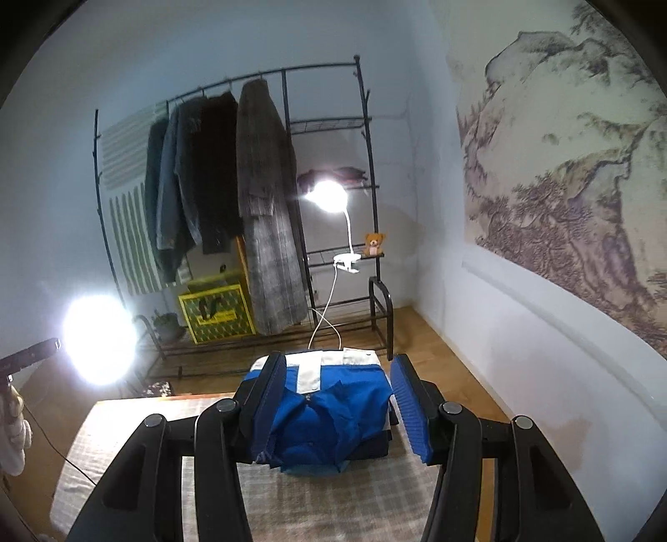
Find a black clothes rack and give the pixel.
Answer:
(285, 104)

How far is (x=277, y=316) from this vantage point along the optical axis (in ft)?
3.686

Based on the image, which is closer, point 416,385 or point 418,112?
point 416,385

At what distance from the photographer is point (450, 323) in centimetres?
130.3

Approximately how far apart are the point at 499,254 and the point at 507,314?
24.1 cm

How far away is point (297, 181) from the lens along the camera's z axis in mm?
1086

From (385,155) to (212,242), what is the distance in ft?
3.782

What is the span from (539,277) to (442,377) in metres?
0.703

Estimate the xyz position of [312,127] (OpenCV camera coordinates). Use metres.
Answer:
(-0.115, -0.841, 1.142)

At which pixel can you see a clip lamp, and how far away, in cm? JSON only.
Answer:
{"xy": [327, 196], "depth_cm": 92.2}

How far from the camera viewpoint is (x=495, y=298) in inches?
35.49

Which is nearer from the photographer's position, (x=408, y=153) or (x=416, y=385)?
(x=416, y=385)

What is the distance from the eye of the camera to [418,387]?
0.093 m

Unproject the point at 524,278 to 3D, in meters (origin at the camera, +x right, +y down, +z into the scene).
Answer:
(0.675, -0.032, 0.720)

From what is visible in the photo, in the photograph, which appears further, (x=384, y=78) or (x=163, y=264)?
(x=384, y=78)

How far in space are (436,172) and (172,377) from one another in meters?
1.837

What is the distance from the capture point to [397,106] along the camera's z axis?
4.101 feet

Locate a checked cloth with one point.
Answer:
(122, 436)

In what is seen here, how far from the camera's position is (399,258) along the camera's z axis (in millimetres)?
1701

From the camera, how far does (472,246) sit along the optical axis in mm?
1002
